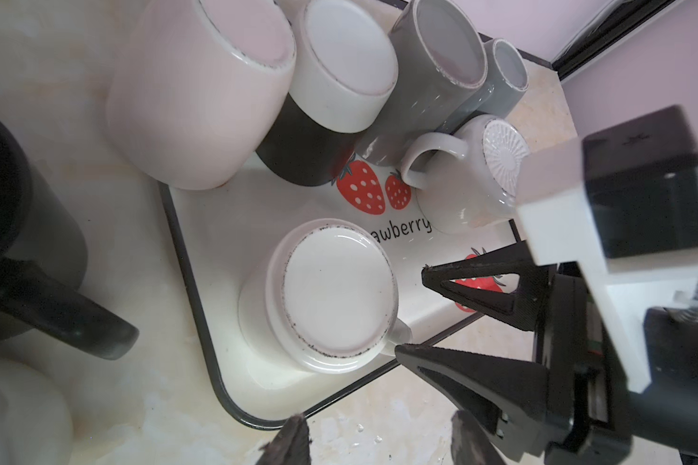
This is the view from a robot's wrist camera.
Q: Hooking the black mug seen at (4, 251) and towing it leftward across the picture would take it which way, toward the centre or away from the centre?
A: away from the centre
Q: Which side of the frame should the arm head for if it wants to touch the strawberry tray seen at (228, 224): left or right?
A: left
Q: Someone who gets it right says the black mug seen at (4, 251) is on which side of the gripper in the camera view, right or left?
A: left
